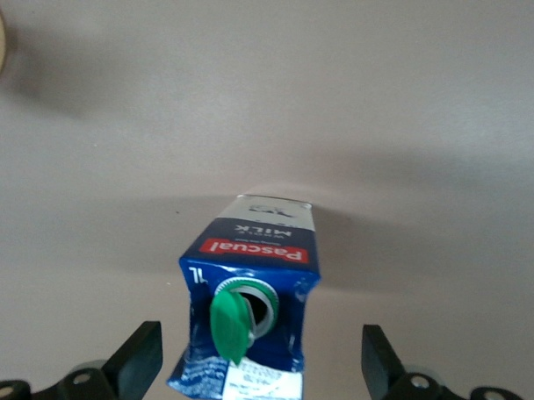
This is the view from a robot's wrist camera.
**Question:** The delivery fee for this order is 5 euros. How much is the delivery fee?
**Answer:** 5 euros

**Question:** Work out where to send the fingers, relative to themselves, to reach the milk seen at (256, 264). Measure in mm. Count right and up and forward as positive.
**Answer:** -3, +37, +6

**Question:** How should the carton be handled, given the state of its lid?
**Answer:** Keep it upright and don't squeeze it

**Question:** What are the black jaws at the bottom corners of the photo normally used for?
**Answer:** Gripping and picking up objects

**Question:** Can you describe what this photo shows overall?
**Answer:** A blue, white and red Pascual milk carton with its green cap flipped open sits on a plain, light greyish surface. Two black gripper fingers reach in from the bottom corners, one on either side of it. The edge of a tan object is just visible at the upper left.

